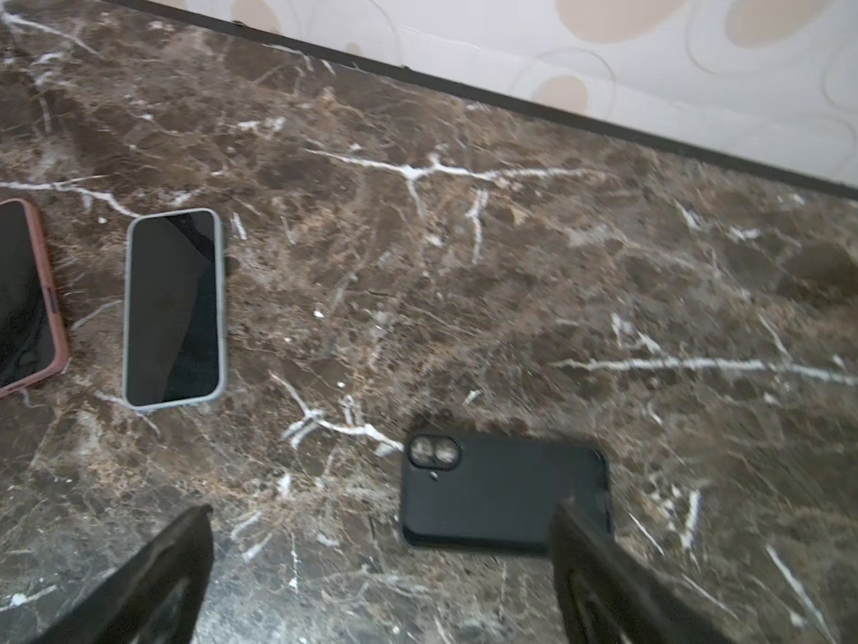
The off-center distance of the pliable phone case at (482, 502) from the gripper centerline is 7 cm right.
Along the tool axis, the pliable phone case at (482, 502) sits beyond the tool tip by 11 cm.
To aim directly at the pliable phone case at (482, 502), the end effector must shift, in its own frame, down.
